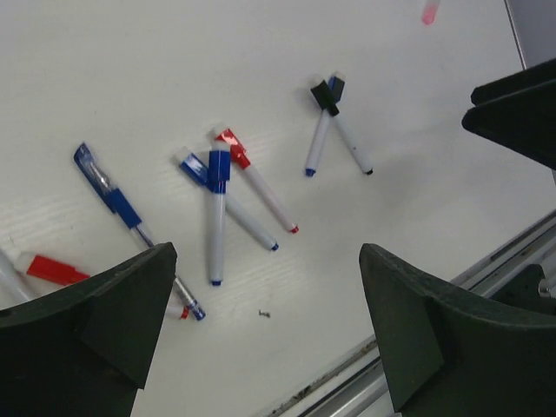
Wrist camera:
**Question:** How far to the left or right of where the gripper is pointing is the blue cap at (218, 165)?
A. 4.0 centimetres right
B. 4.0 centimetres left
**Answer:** B. 4.0 centimetres left

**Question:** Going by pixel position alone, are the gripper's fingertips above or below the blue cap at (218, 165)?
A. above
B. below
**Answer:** B. below

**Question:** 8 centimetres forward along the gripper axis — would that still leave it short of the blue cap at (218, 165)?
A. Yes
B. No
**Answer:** A. Yes

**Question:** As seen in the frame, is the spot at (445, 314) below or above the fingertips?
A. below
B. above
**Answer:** A. below

